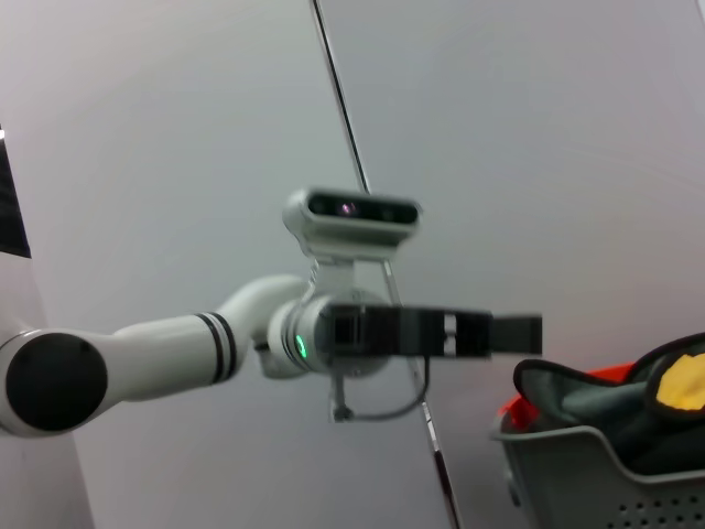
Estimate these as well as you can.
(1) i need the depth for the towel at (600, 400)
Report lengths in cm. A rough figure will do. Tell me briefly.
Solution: It's roughly 49 cm from the lens.
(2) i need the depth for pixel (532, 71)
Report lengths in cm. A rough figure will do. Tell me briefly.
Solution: It's roughly 73 cm from the lens.
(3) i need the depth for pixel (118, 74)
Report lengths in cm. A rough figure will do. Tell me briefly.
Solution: It's roughly 75 cm from the lens.
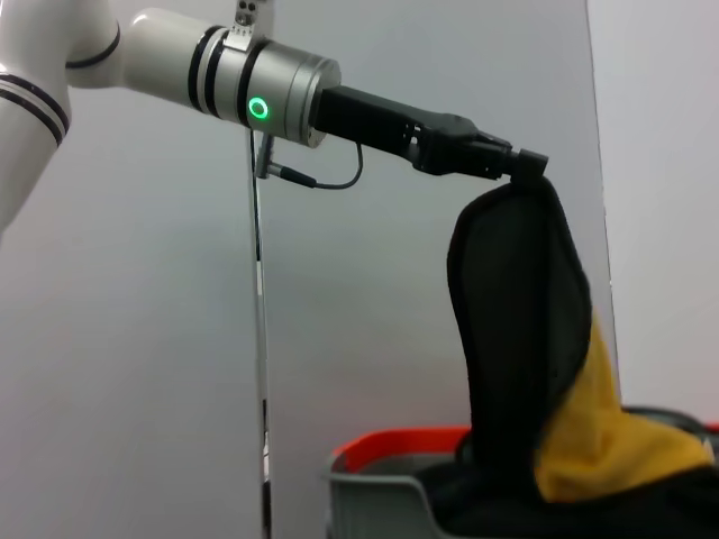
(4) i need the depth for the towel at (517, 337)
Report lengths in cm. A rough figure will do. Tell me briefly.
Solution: It's roughly 46 cm from the lens.
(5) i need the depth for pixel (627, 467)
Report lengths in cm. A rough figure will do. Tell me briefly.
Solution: It's roughly 43 cm from the lens.
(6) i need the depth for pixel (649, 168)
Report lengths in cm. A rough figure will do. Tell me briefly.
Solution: It's roughly 72 cm from the lens.
